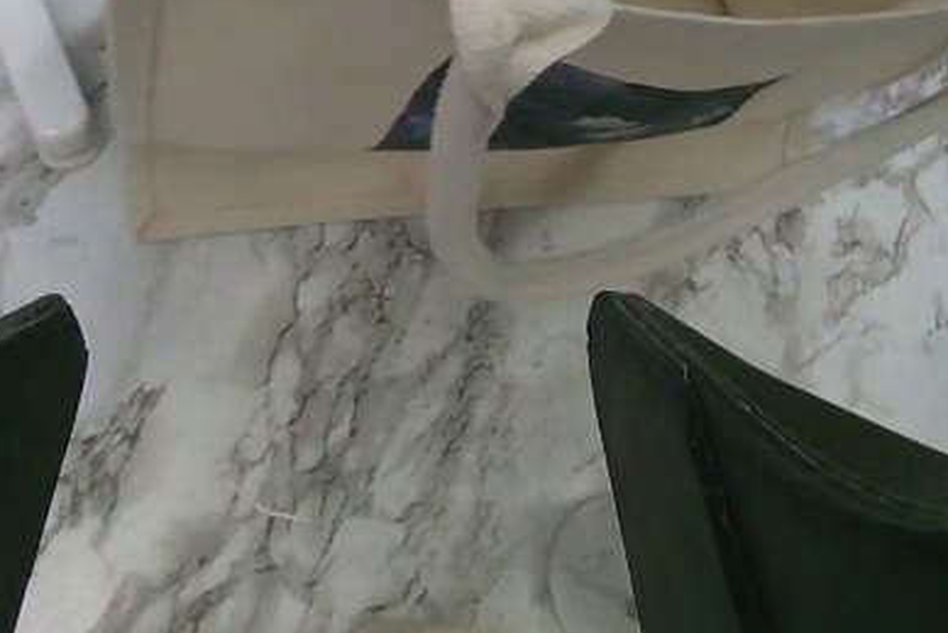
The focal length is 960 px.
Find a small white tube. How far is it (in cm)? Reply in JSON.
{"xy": [37, 62], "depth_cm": 44.0}
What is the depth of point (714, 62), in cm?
23.8
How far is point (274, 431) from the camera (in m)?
0.436
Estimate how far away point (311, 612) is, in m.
0.411
